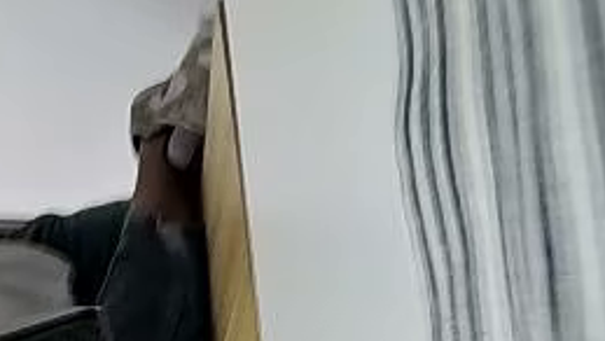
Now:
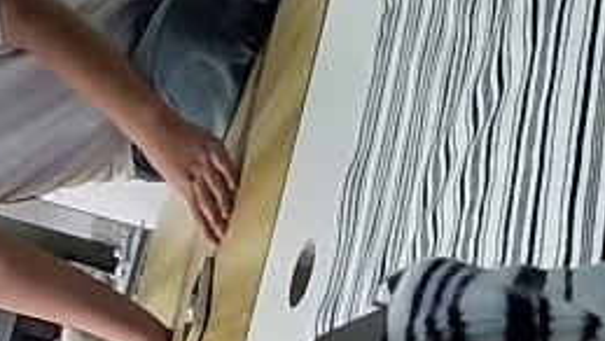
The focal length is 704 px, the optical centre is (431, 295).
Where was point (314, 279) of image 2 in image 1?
out of view
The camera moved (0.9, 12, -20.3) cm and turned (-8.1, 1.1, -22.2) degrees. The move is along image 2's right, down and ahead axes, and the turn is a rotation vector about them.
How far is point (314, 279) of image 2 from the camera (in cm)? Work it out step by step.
Match in image 1: out of view, so can't triangulate
Depth: about 45.9 cm
